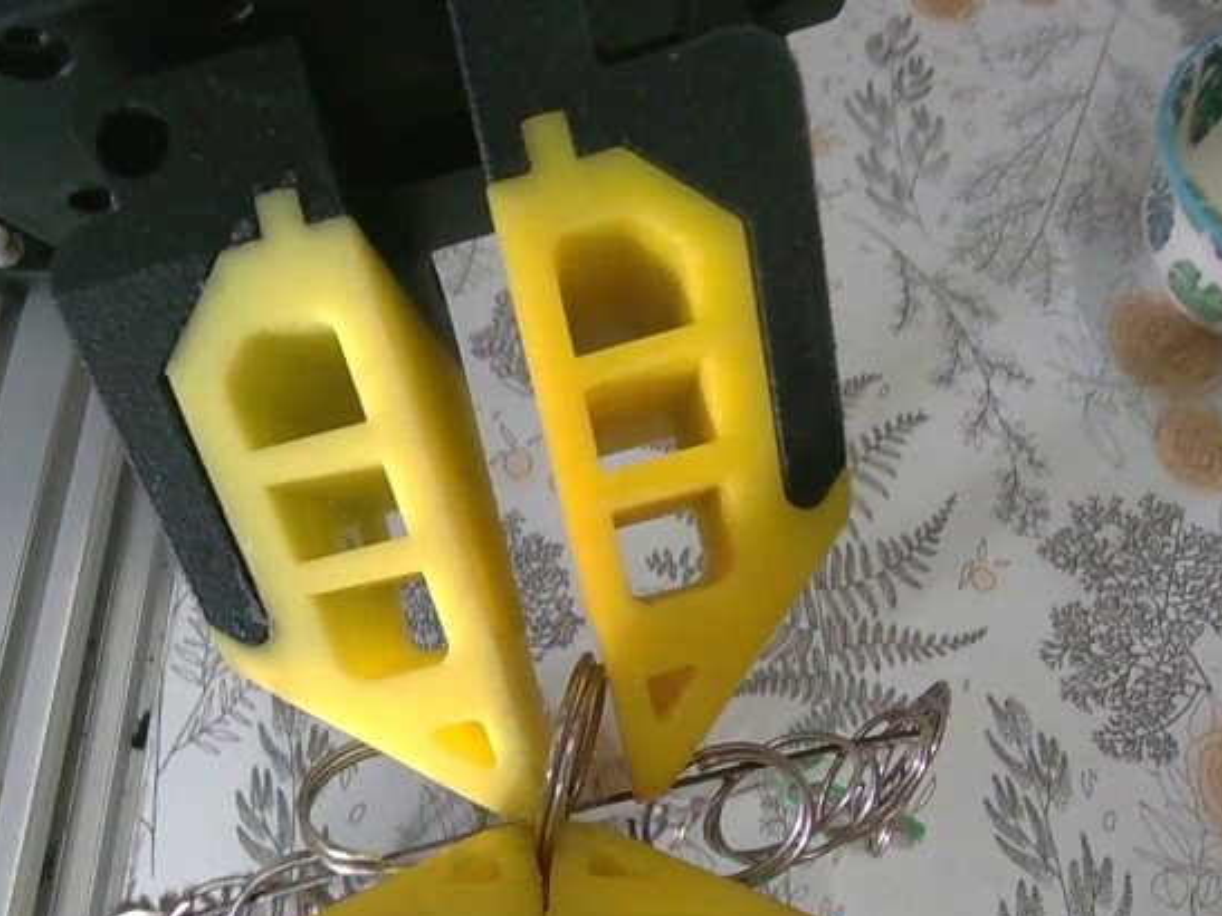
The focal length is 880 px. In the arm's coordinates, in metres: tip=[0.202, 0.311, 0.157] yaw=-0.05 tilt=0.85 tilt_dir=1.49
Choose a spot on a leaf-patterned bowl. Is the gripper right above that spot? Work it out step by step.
Leaf-patterned bowl: at (1191, 240)
Where the gripper would land: (519, 899)
Gap right in the image: about 0.199 m
Gap up in the image: about 0.173 m
Image right, in the arm's axes = (cos(yaw), sin(yaw)) = (cos(-0.05), sin(-0.05)) = (0.999, -0.050)
Image up, in the arm's axes = (-sin(yaw), cos(yaw)) = (0.050, 0.999)
Move = gap right * image right + gap up * image up = 0.199 * (0.999, -0.050) + 0.173 * (0.050, 0.999) = (0.207, 0.163) m
New position = tip + move = (0.202, 0.311) + (0.207, 0.163) = (0.409, 0.474) m
Length of the move = sqrt(0.207^2 + 0.163^2) = 0.263 m
Lined up (within 0.02 m)? 0.263 >= 0.02, so no
